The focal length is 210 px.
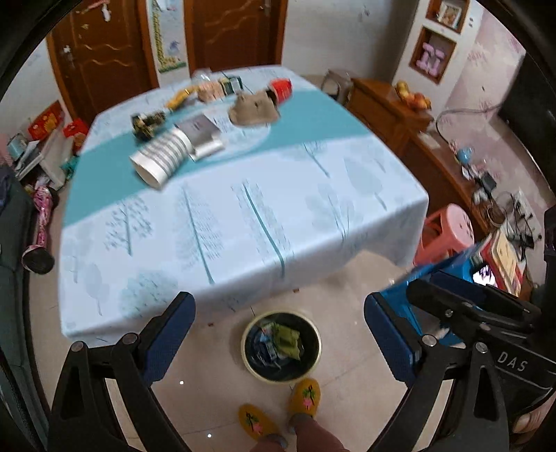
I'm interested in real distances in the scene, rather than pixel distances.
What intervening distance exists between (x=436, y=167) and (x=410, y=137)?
25.1 centimetres

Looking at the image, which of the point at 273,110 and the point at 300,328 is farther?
the point at 300,328

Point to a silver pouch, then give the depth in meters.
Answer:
(203,134), 0.326 meters

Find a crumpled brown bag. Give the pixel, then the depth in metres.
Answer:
(254,109), 0.361 metres

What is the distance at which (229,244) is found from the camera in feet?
0.846

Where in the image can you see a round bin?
(250, 351)

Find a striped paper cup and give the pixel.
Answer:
(163,160)

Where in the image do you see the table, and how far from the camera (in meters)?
(243, 215), 0.279 meters

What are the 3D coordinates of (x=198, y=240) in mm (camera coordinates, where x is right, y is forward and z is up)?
(-99, 257, -7)

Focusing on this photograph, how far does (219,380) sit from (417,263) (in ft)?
3.748

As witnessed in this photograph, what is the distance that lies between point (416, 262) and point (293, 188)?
105.5 cm

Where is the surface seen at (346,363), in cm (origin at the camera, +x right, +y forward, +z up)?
(29.8, 76.4, -54.8)

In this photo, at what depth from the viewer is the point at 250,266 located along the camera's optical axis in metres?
0.247

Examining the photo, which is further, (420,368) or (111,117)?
(111,117)

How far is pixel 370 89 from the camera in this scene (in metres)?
1.029

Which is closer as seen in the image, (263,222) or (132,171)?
(263,222)

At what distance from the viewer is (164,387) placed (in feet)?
2.087

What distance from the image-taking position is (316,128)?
0.390 meters

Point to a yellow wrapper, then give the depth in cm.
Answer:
(181, 97), 36.8 cm

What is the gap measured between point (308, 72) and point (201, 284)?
2.593 metres

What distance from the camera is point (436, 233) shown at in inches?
36.98

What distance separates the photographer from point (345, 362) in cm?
76.5

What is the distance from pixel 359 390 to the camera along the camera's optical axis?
27.56 inches
